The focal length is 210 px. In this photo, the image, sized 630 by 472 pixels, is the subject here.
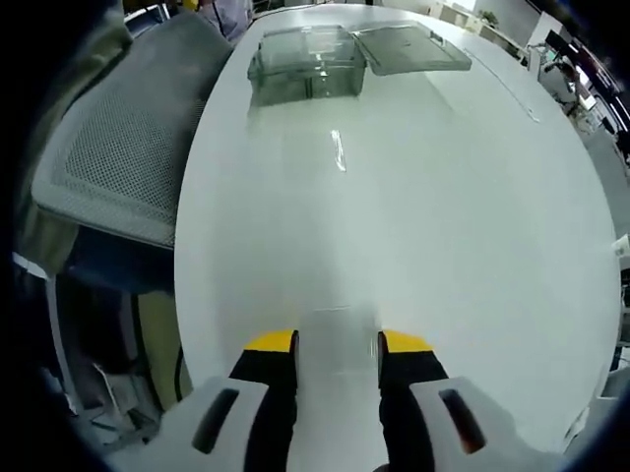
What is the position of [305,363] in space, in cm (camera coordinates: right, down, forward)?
(-1.8, 8.2, 12.0)

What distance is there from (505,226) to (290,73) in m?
0.248

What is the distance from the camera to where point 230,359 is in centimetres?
11.9

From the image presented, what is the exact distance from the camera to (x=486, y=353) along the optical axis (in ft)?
0.387

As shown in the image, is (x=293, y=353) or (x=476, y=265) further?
(x=476, y=265)

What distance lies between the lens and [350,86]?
16.8 cm

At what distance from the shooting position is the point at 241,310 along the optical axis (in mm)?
129

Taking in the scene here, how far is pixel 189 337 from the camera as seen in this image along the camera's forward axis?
0.397 ft

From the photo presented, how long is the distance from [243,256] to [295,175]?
0.242ft

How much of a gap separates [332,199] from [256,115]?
0.428ft

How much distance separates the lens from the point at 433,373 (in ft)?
0.200

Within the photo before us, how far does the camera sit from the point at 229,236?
14.3 centimetres

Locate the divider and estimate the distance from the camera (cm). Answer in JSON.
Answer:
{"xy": [339, 320], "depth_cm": 12.9}

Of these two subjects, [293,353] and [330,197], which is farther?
[330,197]

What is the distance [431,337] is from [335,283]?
0.266 feet

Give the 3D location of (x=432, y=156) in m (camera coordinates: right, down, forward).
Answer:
(0.093, -0.077, 0.164)

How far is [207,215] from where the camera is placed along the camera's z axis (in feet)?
0.485

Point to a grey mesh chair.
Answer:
[118, 147]

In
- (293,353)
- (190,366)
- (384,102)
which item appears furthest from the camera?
(384,102)
